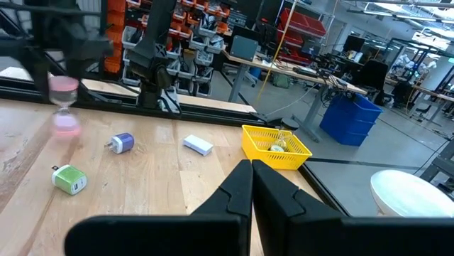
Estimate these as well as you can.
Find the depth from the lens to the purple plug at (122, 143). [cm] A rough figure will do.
The camera is 44 centimetres from the purple plug at (122, 143).
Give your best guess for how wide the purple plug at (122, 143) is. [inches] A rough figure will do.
Maybe 2 inches.
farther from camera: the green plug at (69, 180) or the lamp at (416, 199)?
Farther: the green plug
